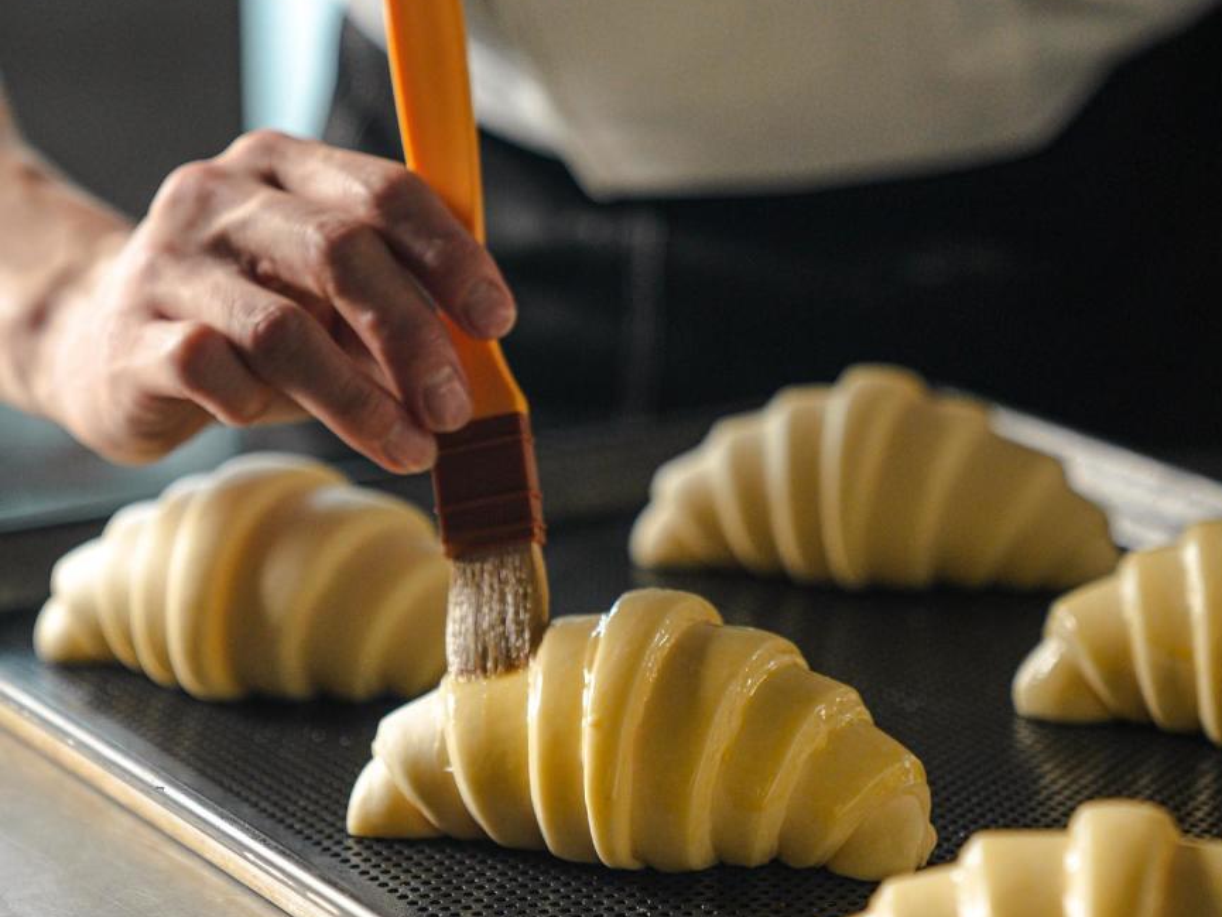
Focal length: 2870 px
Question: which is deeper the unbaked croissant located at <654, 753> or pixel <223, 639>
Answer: Pixel <223, 639>

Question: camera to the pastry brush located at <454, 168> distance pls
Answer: 70.3 centimetres

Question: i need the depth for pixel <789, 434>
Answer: 90.3 centimetres

